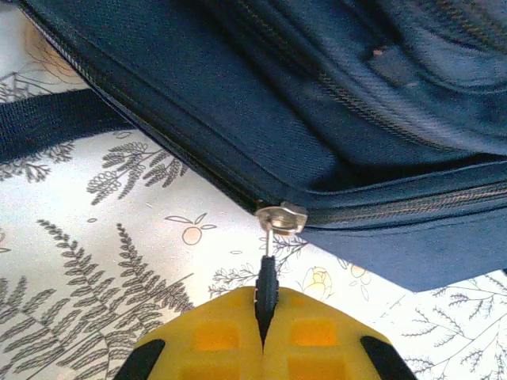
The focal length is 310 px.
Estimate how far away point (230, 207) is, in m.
0.145
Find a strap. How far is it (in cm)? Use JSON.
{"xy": [47, 122], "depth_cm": 12.1}
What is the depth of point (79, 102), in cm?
12.8
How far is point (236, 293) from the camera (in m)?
0.086
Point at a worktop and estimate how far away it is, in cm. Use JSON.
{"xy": [96, 262], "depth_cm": 12.2}
